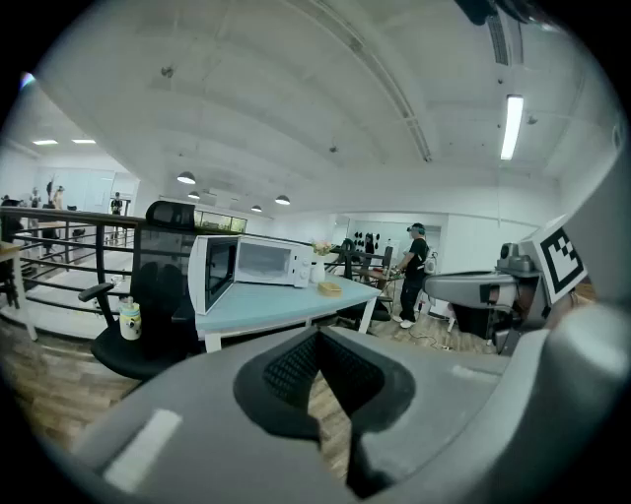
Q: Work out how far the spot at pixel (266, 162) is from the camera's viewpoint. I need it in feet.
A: 12.4 ft
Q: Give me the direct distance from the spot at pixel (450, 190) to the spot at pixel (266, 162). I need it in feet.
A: 15.3 ft
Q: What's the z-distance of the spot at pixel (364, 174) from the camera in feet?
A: 12.2 ft
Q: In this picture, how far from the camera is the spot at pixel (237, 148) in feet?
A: 10.3 ft
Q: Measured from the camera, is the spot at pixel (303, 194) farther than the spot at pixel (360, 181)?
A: Yes
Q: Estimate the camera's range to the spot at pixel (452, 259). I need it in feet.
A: 8.3 ft
